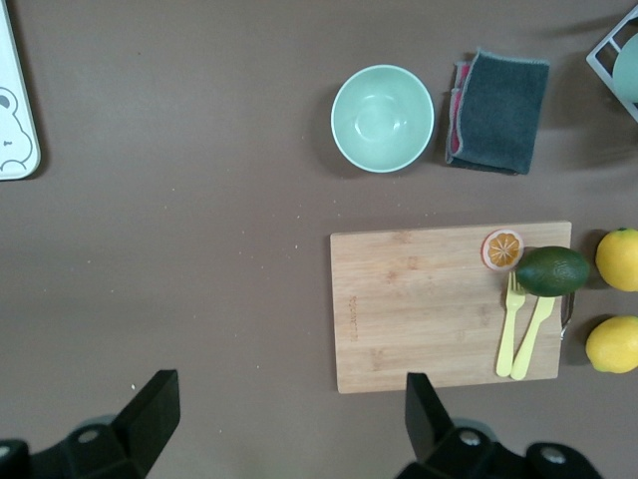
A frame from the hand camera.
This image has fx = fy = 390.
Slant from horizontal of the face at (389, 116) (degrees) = 14
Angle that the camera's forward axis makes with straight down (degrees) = 12
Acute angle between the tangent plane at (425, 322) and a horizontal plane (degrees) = 1
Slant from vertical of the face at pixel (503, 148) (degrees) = 77
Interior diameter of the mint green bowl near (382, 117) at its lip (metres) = 0.109
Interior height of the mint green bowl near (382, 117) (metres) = 0.041
